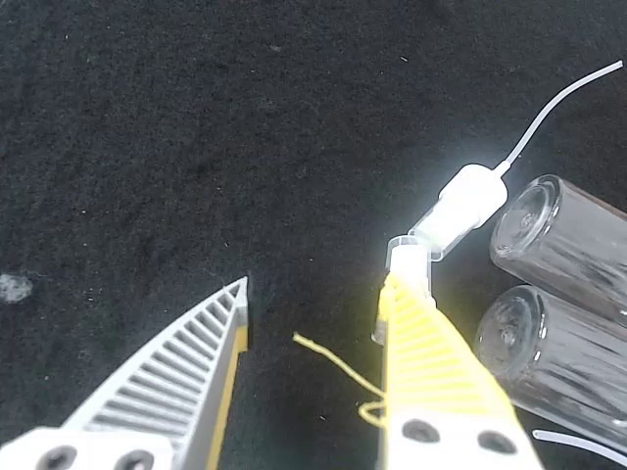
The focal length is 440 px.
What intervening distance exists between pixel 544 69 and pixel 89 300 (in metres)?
0.25

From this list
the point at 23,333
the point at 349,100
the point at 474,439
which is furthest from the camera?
the point at 349,100

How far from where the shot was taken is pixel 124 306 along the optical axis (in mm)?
159

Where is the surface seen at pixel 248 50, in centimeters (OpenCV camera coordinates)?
(-2.5, -8.3, 20.9)

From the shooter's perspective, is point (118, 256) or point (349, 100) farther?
point (349, 100)

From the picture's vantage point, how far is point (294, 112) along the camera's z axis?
20.2 cm

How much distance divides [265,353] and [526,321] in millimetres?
90

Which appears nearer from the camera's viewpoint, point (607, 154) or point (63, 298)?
point (63, 298)

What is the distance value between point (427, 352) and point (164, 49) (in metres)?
0.17

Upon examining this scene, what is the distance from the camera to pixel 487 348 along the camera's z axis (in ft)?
0.54

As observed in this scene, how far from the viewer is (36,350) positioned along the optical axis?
150 millimetres

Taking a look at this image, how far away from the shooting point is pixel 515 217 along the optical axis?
183mm

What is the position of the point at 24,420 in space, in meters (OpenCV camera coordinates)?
(-0.089, 0.061, 0.142)

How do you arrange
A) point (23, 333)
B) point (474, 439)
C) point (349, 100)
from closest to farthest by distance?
point (474, 439) → point (23, 333) → point (349, 100)

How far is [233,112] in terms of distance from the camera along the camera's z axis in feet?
0.64

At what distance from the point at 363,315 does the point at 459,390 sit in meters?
0.09

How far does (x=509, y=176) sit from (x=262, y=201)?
0.395 ft

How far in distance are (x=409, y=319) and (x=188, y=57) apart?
0.502 ft

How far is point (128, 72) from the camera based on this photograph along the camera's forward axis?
19.2 cm

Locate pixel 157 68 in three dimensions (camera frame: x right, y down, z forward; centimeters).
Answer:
(-6.3, -7.0, 19.6)

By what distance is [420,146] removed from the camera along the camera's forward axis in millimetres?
208

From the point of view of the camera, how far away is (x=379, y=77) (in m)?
0.22

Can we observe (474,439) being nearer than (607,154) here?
Yes
